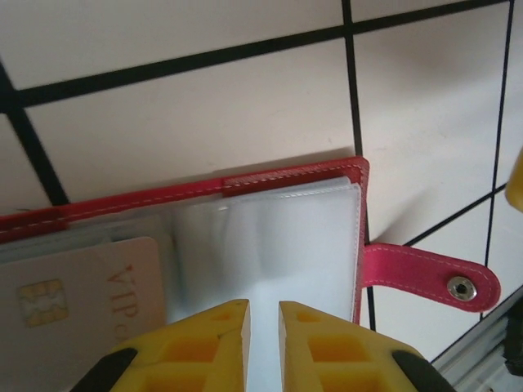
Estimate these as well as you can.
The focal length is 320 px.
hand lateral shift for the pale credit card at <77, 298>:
Left by 5 cm
